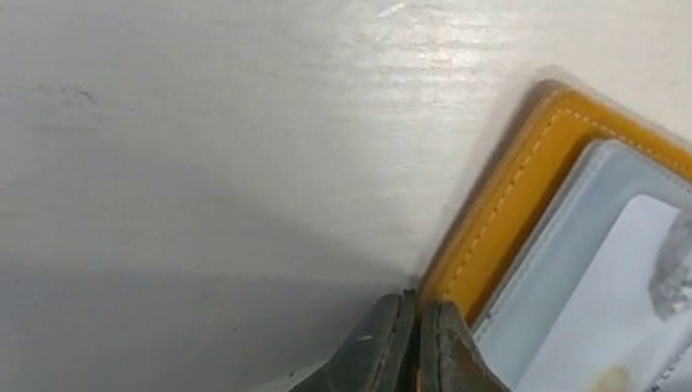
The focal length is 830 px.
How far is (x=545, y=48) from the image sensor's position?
0.138 m

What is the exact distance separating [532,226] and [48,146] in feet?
0.269

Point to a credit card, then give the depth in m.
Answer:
[643,326], 0.161 m

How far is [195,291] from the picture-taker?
129 mm

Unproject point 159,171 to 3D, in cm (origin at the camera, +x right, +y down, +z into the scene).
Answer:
(-2.5, -0.3, 11.7)

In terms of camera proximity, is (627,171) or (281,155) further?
(627,171)

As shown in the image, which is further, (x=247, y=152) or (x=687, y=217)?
(x=687, y=217)

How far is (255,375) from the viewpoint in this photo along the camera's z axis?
0.142m

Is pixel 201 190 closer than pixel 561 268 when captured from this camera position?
Yes

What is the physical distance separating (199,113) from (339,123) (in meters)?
0.022

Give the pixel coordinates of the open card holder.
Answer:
(499, 211)

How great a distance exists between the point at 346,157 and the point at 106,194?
0.117 feet

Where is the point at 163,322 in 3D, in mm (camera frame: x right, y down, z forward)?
(-27, 19, 129)

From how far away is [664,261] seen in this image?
157 mm

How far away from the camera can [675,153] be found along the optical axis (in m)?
0.160

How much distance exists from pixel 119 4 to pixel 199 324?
51 millimetres

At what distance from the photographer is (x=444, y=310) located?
131 millimetres

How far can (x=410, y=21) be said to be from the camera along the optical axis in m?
0.125

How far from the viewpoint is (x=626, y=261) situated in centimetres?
15.6
